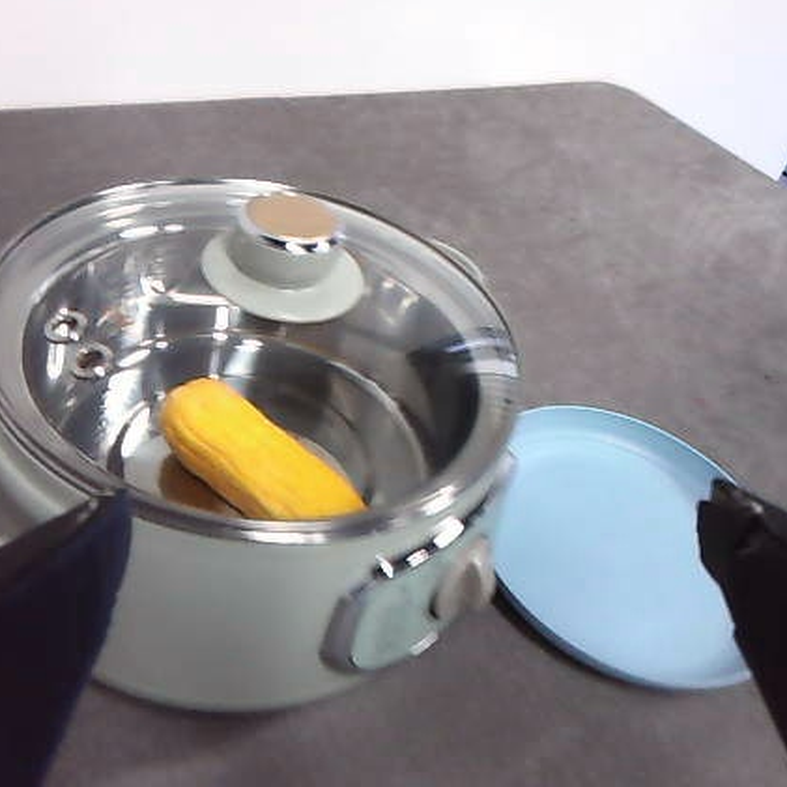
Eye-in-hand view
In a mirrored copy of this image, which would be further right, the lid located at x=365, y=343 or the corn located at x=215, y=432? The corn
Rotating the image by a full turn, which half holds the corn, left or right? Left
